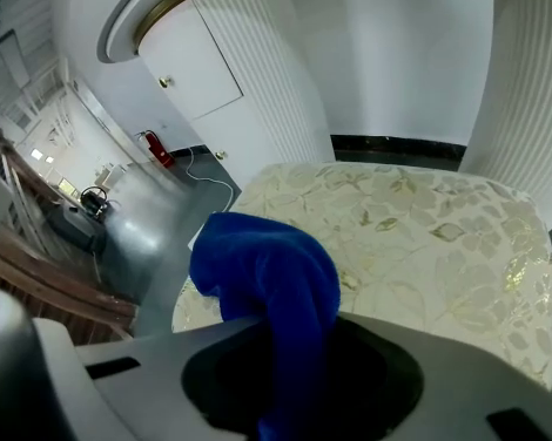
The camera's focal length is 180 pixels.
Operator: I want to know how far the point at column 179, row 287 is from the camera. Reply in plain English.
Robot: The distance from the camera to the point at column 179, row 287 is 31.3 inches.
Operator: Next, the distance between the point at column 186, row 233 and the seat located at column 444, row 238. Reply in plain English.
Robot: The segment joining the point at column 186, row 233 and the seat located at column 444, row 238 has a length of 43.3 inches.
Operator: Taking the cloth located at column 269, row 273 as the reference, how far behind it is the point at column 432, row 185 in depth? Reply in plain English.
Robot: The depth offset of the point at column 432, row 185 relative to the cloth located at column 269, row 273 is 1.0 inches.
Operator: farther from camera: the point at column 146, row 163 than the point at column 401, row 255?
Robot: yes
Operator: The point at column 186, row 233 or the point at column 376, row 324: which one is nearer the camera? Reply in plain English.
Robot: Of the point at column 186, row 233 and the point at column 376, row 324, the lower depth value goes to the point at column 376, row 324.
Operator: I want to know how far the seat located at column 444, row 238 is from the camera. Reply in plain English.
Robot: The image puts the seat located at column 444, row 238 at a depth of 3.6 inches.
Operator: How far is the point at column 327, row 312 from me, looking through this camera? Reply in plain English.
Robot: Relative to the camera, the point at column 327, row 312 sits at a depth of 3.3 inches.
